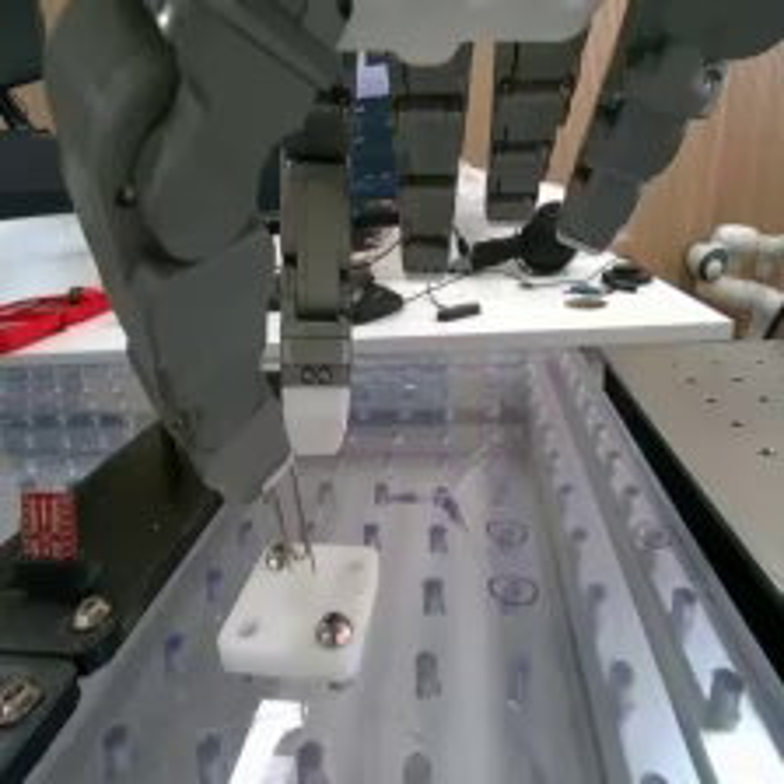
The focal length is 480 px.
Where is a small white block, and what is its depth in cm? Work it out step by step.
Pixel: (271, 631)
Opposite edges: (232, 614), (369, 614)
Size in the image = 369 - 232 = 137 px
Real size ≈ 3.9 cm
Distance from the camera = focal length · real size / size in the image = 480 · 3.9 / 137 = 13.7 cm
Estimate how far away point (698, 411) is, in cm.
24.2
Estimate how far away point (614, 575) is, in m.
0.152
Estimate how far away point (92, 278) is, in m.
1.238
